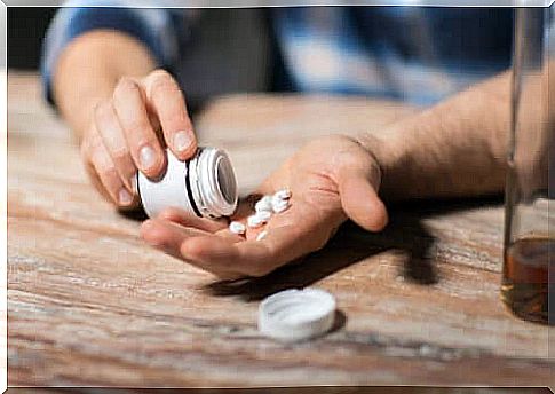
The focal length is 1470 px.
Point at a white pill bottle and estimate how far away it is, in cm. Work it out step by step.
Location: (192, 186)
Endpoints: (139, 192), (236, 180)
Apparent span = sqrt((236 - 139)^2 + (192 - 180)^2) = 98 px
True span ≈ 6.2 cm
Depth = focal length * true span / apparent span = 1470 * 6.2 / 98 = 93.0 cm
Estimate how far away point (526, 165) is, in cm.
92.6
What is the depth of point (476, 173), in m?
1.032
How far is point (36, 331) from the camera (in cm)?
88.6
